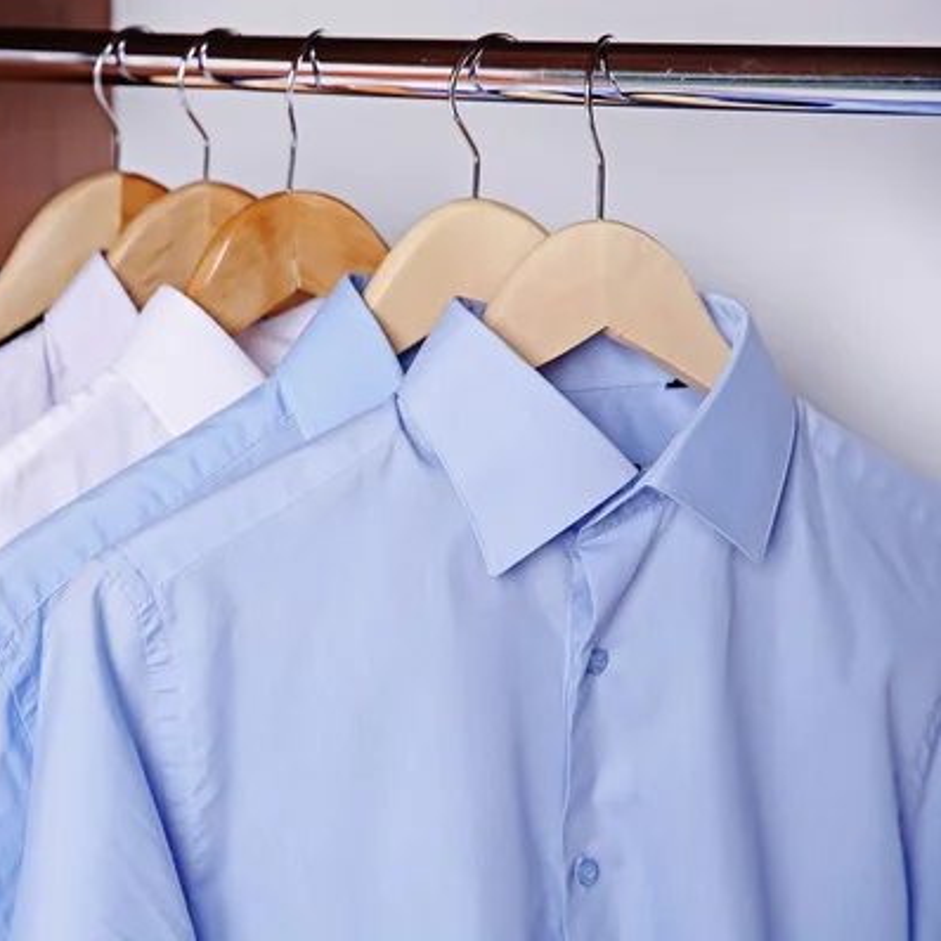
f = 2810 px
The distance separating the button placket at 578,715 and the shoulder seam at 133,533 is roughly 23 cm.
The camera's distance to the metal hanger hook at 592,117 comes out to 132 cm.
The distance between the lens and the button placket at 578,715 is 129 cm.
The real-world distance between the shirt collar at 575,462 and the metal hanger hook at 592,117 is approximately 16 cm.
